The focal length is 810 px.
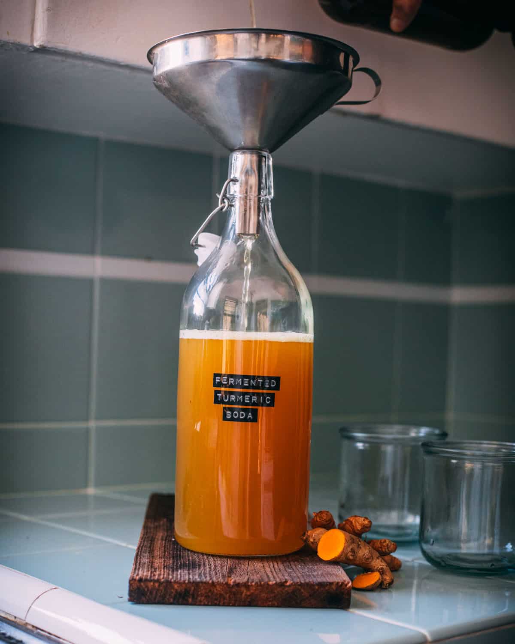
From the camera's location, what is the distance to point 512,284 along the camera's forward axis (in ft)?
4.87

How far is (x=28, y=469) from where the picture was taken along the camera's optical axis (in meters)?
1.11

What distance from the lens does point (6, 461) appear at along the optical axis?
109 centimetres

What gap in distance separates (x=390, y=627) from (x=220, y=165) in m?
0.84

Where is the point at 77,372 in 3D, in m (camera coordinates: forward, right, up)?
(1.15, -0.26, -0.07)

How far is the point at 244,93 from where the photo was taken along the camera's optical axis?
72cm

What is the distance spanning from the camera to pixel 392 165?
1372mm

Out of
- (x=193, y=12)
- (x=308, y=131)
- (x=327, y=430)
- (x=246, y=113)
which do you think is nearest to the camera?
(x=246, y=113)

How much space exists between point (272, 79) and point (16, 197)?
1.73 feet

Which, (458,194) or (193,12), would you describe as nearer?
(193,12)

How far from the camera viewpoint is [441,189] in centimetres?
156

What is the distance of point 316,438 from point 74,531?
0.56 metres

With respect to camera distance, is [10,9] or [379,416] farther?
[379,416]

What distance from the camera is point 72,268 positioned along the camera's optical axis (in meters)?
1.15

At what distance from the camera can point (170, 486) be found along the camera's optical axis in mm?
1214

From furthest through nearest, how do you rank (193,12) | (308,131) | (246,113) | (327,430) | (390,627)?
(327,430)
(308,131)
(193,12)
(246,113)
(390,627)

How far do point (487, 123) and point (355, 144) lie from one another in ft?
0.64

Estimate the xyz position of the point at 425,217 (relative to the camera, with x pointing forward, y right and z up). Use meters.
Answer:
(1.54, 0.32, 0.20)

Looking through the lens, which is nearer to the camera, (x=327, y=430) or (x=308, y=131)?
(x=308, y=131)

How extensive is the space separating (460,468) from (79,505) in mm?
526

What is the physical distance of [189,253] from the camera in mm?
1243

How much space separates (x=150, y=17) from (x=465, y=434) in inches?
39.6

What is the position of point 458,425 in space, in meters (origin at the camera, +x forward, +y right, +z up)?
(1.55, 0.39, -0.20)
